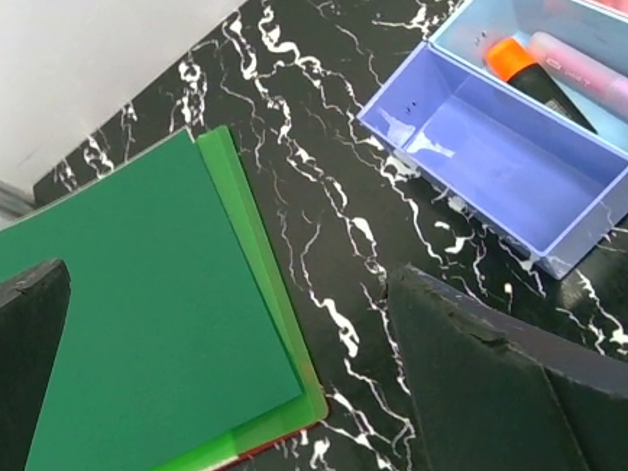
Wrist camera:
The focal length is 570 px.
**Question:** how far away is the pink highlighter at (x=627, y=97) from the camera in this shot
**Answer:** approx. 377 mm

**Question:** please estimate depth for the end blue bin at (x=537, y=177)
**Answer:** approx. 408 mm

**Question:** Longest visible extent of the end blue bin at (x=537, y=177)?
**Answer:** approx. 178 mm

